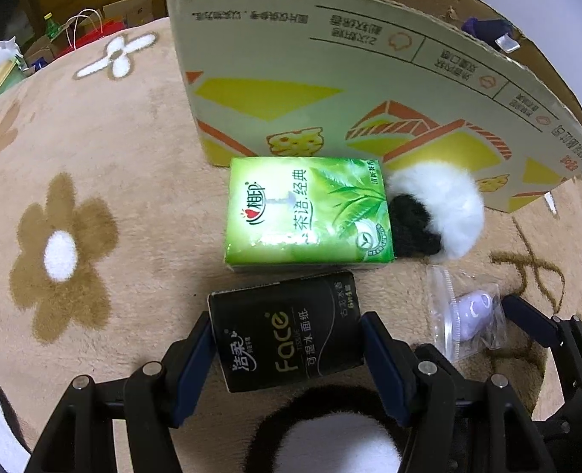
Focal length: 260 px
(1) depth from camera for point <146, 233>
(A) 12.9 centimetres
(B) 19.2 centimetres
(C) 42.5 centimetres
(D) 28.6 centimetres
Solution: (A)
(2) need distance point <146, 233> to point <456, 120>
(A) 16.4 centimetres
(B) 25.7 centimetres
(C) 40.4 centimetres
Solution: (A)
(3) How far into the scene is point <456, 120>, counting from the camera?
(A) 15.4 centimetres
(B) 9.0 centimetres
(C) 5.3 centimetres
(D) 3.1 centimetres
Solution: (B)
(4) Give the depth of point <363, 357> relative to the camera.
(A) 5.0 centimetres
(B) 2.5 centimetres
(C) 1.2 centimetres
(D) 10.4 centimetres
Solution: (D)
(5) Estimate the true distance between point <305, 383> and point <121, 411>.
(A) 6.0 centimetres
(B) 8.8 centimetres
Solution: (B)
